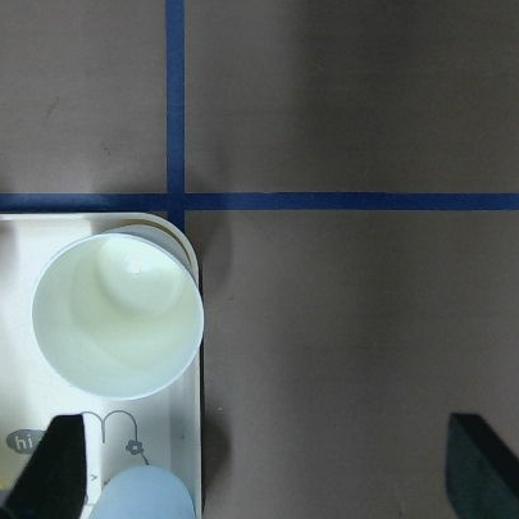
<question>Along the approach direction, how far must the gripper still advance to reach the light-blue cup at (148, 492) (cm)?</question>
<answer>Around 15 centimeters forward.</answer>
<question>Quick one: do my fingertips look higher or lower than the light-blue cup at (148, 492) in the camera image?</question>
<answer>The fingertips are higher in the camera image.</answer>
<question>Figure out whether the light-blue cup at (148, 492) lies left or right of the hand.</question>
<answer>For the light-blue cup at (148, 492), it's left.</answer>
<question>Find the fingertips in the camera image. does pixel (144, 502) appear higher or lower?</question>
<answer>In the camera image, pixel (144, 502) appears lower than the fingertips.</answer>
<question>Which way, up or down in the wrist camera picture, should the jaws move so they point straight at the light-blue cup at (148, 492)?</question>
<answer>Down, toward the light-blue cup at (148, 492).</answer>
